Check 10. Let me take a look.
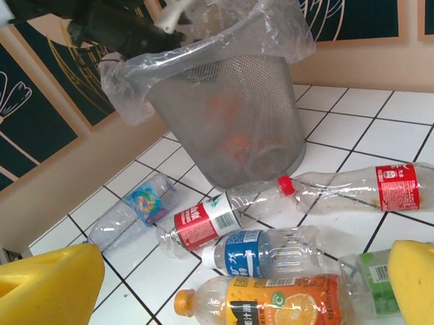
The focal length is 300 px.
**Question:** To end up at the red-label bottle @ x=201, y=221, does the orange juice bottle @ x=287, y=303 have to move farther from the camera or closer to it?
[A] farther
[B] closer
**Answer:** [A] farther

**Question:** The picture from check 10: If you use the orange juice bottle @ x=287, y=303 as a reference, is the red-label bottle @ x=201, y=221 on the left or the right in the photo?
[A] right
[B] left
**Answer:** [B] left

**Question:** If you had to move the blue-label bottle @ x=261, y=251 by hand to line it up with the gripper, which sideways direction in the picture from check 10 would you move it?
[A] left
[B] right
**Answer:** [A] left

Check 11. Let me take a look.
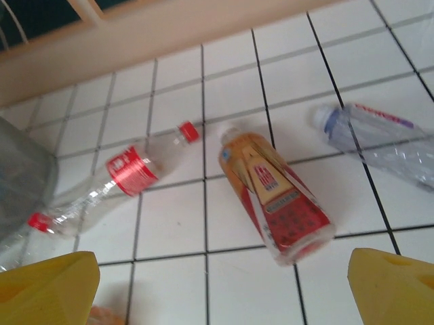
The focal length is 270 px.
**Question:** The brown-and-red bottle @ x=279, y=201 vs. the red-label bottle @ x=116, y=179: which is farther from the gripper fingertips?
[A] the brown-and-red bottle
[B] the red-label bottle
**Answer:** [B] the red-label bottle

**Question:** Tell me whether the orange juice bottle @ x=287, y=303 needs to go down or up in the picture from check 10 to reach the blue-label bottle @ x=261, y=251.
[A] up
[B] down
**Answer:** [A] up

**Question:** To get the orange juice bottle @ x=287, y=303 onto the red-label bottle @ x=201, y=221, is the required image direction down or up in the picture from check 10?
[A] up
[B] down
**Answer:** [A] up

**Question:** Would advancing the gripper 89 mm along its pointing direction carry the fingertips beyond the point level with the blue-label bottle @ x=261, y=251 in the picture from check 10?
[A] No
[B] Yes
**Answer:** [A] No

